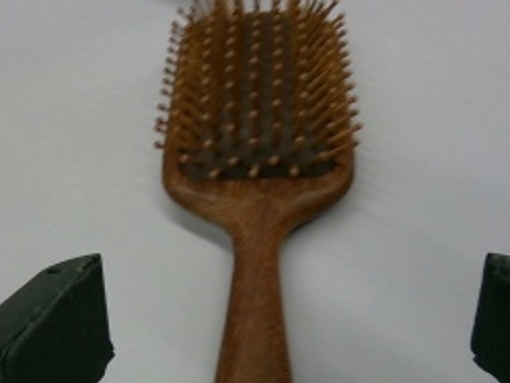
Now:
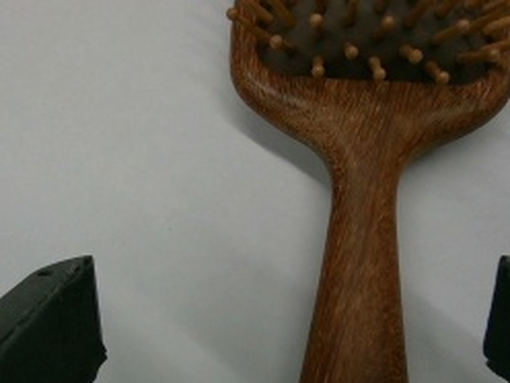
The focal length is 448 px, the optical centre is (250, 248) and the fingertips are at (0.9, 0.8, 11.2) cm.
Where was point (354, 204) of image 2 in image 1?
[246, 260]
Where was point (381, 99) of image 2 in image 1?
[263, 190]
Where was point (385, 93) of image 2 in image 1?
[265, 186]
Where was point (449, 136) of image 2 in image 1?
[313, 211]
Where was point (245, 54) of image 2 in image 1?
[171, 169]
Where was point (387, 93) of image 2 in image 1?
[267, 186]
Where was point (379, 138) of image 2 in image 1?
[262, 215]
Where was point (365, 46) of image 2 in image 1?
[247, 158]
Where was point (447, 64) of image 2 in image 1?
[303, 165]
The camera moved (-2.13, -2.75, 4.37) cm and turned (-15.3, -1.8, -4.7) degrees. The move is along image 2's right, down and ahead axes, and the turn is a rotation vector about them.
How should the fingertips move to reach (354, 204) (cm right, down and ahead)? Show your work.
Same point in image 1: (246, 260)
Lens distortion: small
Corrected for the turn = (246, 260) rotated by (15.3, 1.8, 4.7) degrees = (264, 139)
Shift in x = 264 - 354 = -90 px
Pixels from centre = 264 - 250 = 14 px
Depth = (focal length * move right - pixels from centre * move ahead) / shift = (448 * (-2.13) - 14 * 4.37) / (-90) = (-954.24 - 61.18) / (-90) = -1015.42 / (-90) = 11.3 cm
Right of the camera = (x - centre x) * depth / focal length = (354 - 250) * 11.3 / 448 = 2.6 cm
Down from the camera = (y - centre y) * depth / focal length = (204 - 248) * 11.3 / 448 = -1.1 cm
Offset = (right, down, depth) - fingertips = (2.6, -1.1, 11.3) - (0.9, 0.8, 11.2) = (1.7, -1.9, 0.1) cm
Would the fingertips close on that exact spot? no
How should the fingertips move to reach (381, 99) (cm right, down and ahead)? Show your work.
Same point in image 1: (263, 190)
Lens distortion: small
Corrected for the turn = (263, 190) rotated by (15.3, 1.8, 4.7) degrees = (289, 63)
Shift in x = 289 - 381 = -92 px
Pixels from centre = 289 - 250 = 39 px
Depth = (focal length * move right - pixels from centre * move ahead) / shift = (448 * (-2.13) - 39 * 4.37) / (-92) = (-954.24 - 170.43) / (-92) = -1124.67 / (-92) = 12.2 cm
Right of the camera = (x - centre x) * depth / focal length = (381 - 250) * 12.2 / 448 = 3.6 cm
Down from the camera = (y - centre y) * depth / focal length = (99 - 248) * 12.2 / 448 = -4.1 cm
Offset = (right, down, depth) - fingertips = (3.6, -4.1, 12.2) - (0.9, 0.8, 11.2) = (2.7, -4.9, 1.0) cm
Would the fingertips close on that exact spot? no
